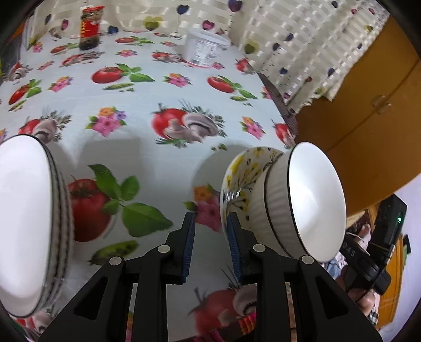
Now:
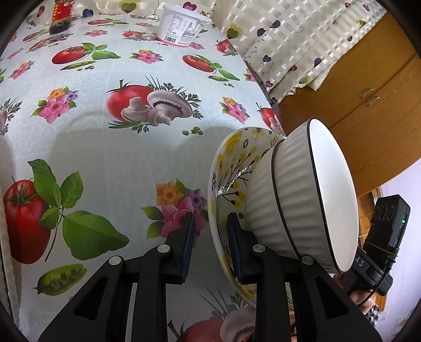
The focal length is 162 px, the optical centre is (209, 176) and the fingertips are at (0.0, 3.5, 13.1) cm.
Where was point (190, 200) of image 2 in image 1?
[217, 198]
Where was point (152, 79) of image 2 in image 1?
[184, 103]
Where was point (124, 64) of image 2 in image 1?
[159, 88]
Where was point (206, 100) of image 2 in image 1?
[228, 121]
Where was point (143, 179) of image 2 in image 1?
[183, 183]
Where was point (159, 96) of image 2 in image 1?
[192, 118]
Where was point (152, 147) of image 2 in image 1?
[189, 159]
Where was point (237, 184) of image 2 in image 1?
[244, 193]
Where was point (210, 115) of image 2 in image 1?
[232, 133]
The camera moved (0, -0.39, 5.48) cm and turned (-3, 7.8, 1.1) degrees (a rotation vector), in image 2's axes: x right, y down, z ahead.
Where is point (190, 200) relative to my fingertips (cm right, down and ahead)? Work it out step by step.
In image 1: (217, 198)
Lens distortion: too large to triangulate
Estimated depth ≈ 13.8 cm
Right of the camera = (x - centre x) × depth / focal length = (190 - 209) × 13.8 / 162 = -1.6 cm
Down from the camera = (y - centre y) × depth / focal length = (200 - 176) × 13.8 / 162 = 2.0 cm
Offset = (right, down, depth) - fingertips = (-1.6, 2.0, 13.8) - (0.0, 3.5, 13.1) = (-1.6, -1.5, 0.7) cm
Is that point where the fingertips would close? maybe
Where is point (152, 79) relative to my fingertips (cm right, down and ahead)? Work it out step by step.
In image 1: (184, 103)
Lens distortion: too large to triangulate
Estimated depth ≈ 17.9 cm
Right of the camera ≈ -7.6 cm
Down from the camera ≈ -12.9 cm
Offset = (right, down, depth) - fingertips = (-7.6, -12.9, 17.9) - (0.0, 3.5, 13.1) = (-7.6, -16.4, 4.8) cm
Is that point where the fingertips would close? no
